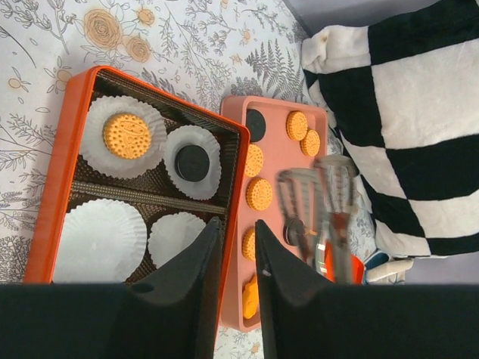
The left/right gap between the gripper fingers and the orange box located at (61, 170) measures 152 millimeters to the left.
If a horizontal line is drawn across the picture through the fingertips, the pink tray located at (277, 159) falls above it.
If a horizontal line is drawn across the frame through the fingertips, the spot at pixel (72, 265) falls below it.
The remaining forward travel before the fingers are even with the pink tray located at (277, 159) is 280 millimeters.
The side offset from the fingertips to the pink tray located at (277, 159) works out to 55 millimeters to the right.
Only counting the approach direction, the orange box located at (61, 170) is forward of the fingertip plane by 100 millimeters.
